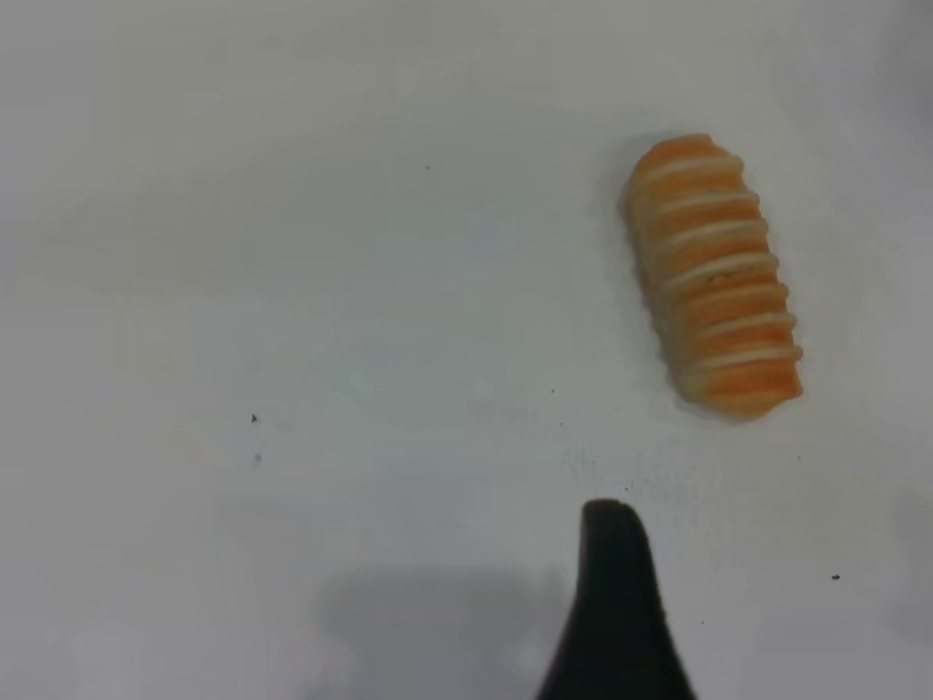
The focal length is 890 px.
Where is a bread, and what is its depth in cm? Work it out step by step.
Pixel: (715, 277)
Edges: (669, 140), (753, 417)
Apparent size = √((753 − 669)² + (417 − 140)²) = 289 px
Physical size ≈ 14.6 cm
Depth = focal length × physical size / apparent size = 890 × 14.6 / 289 = 45.0 cm
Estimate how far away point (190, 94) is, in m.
0.497
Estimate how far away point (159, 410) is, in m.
0.454
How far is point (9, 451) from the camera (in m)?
0.448
